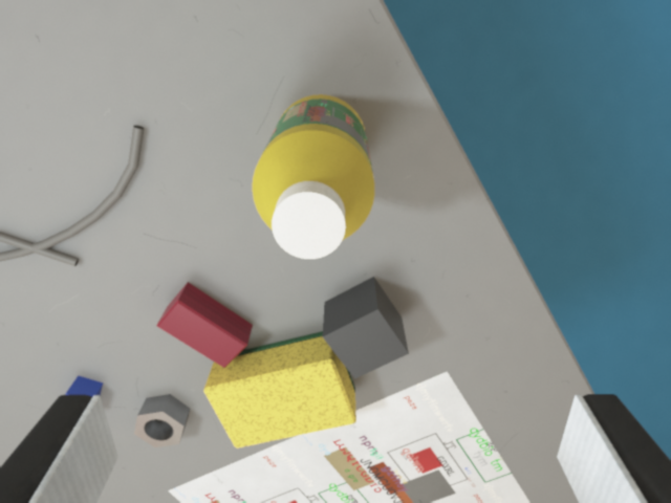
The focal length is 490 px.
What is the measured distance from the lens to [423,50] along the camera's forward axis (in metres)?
0.88

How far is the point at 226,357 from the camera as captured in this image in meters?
0.37

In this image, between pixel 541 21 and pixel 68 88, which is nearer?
pixel 68 88

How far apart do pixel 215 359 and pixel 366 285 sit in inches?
4.96

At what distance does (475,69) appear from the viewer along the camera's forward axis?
35.27 inches

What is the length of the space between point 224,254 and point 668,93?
93.8 centimetres

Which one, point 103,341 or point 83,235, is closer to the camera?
point 83,235

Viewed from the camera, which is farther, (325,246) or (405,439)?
(405,439)

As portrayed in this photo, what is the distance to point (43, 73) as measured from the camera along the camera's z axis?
302mm

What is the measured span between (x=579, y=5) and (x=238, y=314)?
2.713 feet

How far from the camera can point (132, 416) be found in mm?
434

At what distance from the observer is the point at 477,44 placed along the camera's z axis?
0.88m

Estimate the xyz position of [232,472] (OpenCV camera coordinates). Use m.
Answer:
(-0.098, 0.209, 0.465)

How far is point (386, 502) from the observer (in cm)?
48.3

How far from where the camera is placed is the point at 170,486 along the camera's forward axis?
0.48 metres

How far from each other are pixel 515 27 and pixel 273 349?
0.76 metres

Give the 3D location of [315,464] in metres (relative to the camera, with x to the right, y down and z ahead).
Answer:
(-0.019, 0.199, 0.459)
